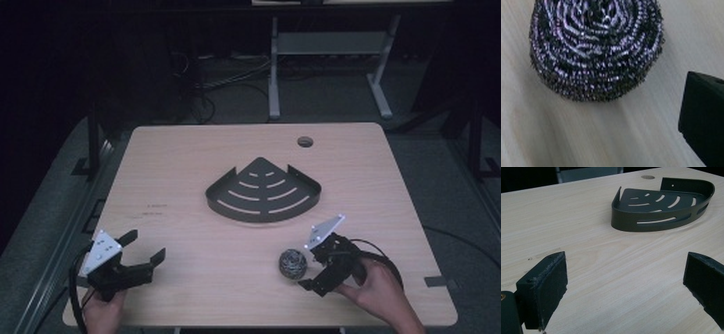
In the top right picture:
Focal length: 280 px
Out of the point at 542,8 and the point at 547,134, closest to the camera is the point at 542,8.
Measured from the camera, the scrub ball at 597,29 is 0.109 meters away.
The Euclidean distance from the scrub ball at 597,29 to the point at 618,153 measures 0.065 meters.
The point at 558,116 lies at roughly 0.139 meters from the camera.
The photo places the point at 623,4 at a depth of 0.113 meters.
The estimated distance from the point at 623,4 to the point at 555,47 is 0.033 meters.
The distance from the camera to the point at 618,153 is 0.142 meters.
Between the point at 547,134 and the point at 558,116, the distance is 0.011 meters.
